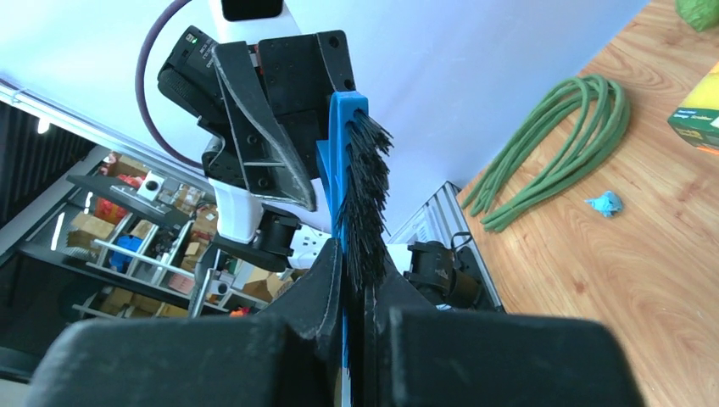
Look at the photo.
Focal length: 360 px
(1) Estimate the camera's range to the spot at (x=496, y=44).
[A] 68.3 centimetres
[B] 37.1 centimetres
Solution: [A] 68.3 centimetres
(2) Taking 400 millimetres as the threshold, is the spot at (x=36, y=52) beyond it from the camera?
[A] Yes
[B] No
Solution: [A] Yes
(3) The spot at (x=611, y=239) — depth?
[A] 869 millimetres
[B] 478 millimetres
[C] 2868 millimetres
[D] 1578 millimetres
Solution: [B] 478 millimetres
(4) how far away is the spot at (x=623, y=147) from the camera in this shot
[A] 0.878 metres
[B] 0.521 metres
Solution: [B] 0.521 metres
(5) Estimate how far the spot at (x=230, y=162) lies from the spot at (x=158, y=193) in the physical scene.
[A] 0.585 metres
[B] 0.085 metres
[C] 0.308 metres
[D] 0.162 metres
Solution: [A] 0.585 metres
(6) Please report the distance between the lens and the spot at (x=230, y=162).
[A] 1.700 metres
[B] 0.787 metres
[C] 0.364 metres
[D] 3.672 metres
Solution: [C] 0.364 metres
